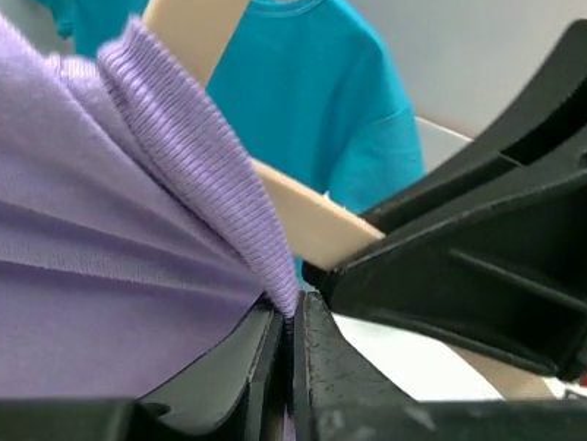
Depth order question: does the spot at (401, 62) come after the t-shirt at pixel (16, 230) going away from the camera? Answer yes or no.
Yes.

quick check: the spot at (264, 66) or the spot at (233, 261) closer to cam?
The spot at (233, 261).

Estimate the camera's range to the spot at (338, 40).
51.0 cm.

Need depth of the spot at (284, 66) from the camera.
55.4 cm.

From the viewpoint of this shot, is the spot at (293, 10) under 20 cm away? Answer yes or no.
No.

i need the depth for the spot at (397, 295)
15.1 cm.

